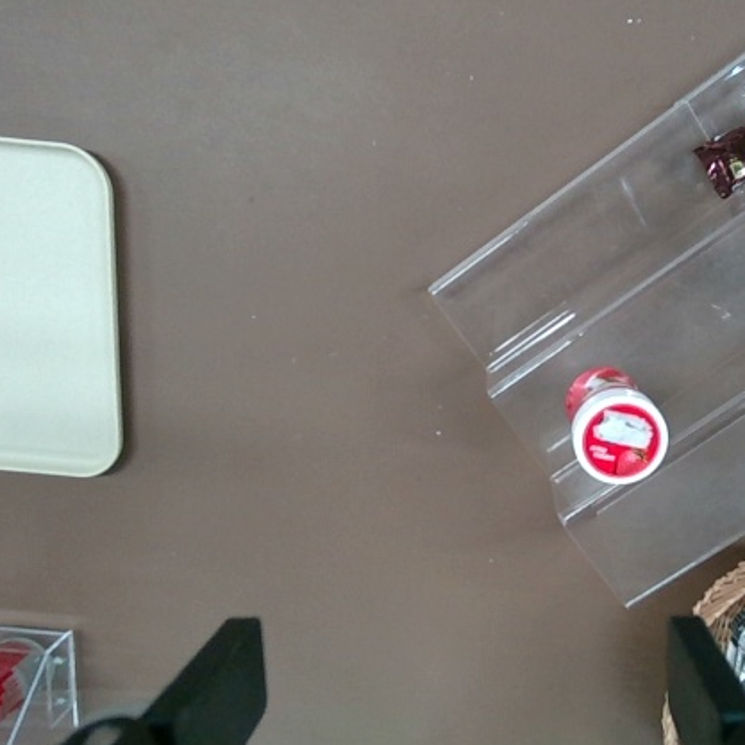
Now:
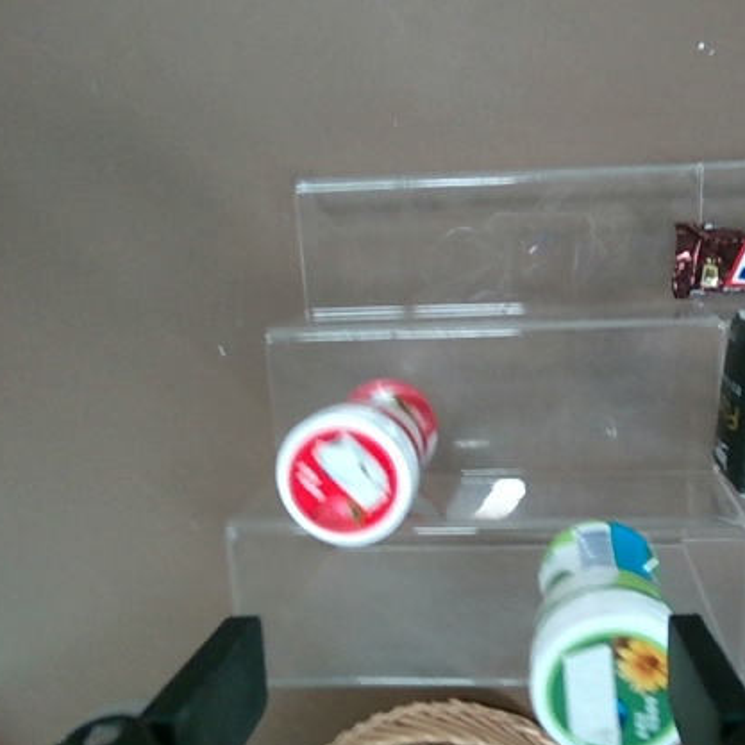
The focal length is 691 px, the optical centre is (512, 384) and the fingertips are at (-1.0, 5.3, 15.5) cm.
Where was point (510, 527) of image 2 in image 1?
[727, 408]
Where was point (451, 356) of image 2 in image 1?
[612, 331]
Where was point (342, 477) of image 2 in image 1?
[620, 438]
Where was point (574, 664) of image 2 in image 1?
out of view
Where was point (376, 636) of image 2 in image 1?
[690, 526]
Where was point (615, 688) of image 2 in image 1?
out of view
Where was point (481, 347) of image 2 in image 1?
[627, 311]
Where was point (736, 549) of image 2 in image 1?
out of view
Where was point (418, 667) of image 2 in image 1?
[727, 528]
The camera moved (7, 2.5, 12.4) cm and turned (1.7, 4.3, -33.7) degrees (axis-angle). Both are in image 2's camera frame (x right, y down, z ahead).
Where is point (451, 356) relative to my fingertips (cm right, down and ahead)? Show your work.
In image 1: (612, 331)
Lens distortion: small
Without the rotation = (612, 331) rotated by (-1.7, -4.3, 33.7) degrees = (569, 400)
Parallax in x = 569 − 451 = 118 px
Pixels from centre = 569 − 512 = 57 px
Depth = (focal length × move right − pixels from centre × move ahead) ÷ parallax = (691 × 7 − 57 × 12.4) ÷ 118 = (4837 − 706.8) ÷ 118 = 4130.2 ÷ 118 = 35.0 cm
Right of the camera = (x − centre x) × depth ÷ focal length = (451 − 512) × 35.0 ÷ 691 = -3.1 cm
Down from the camera = (y − centre y) × depth ÷ focal length = (356 − 384) × 35.0 ÷ 691 = -1.4 cm
From the fingertips = (right, down, depth) − fingertips = (-3.1, -1.4, 35.0) − (-1.0, 5.3, 15.5) = (-2.1, -6.7, 19.5) cm
If I closed now, would that point be between the fingertips? no
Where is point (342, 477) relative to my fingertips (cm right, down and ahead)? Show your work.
In image 1: (620, 438)
Lens distortion: small
Without the rotation = (620, 438) rotated by (-1.7, -4.3, 33.7) degrees = (517, 493)
Parallax in x = 517 − 342 = 175 px
Pixels from centre = 517 − 512 = 5 px
Depth = (focal length × move right − pixels from centre × move ahead) ÷ parallax = (691 × 7 − 5 × 12.4) ÷ 175 = (4837 − 62) ÷ 175 = 4775 ÷ 175 = 27.3 cm
Right of the camera = (x − centre x) × depth ÷ focal length = (342 − 512) × 27.3 ÷ 691 = -6.7 cm
Down from the camera = (y − centre y) × depth ÷ focal length = (477 − 384) × 27.3 ÷ 691 = 3.7 cm
From the fingertips = (right, down, depth) − fingertips = (-6.7, 3.7, 27.3) − (-1.0, 5.3, 15.5) = (-5.7, -1.6, 11.8) cm
If I closed now, would that point be between the fingertips? no
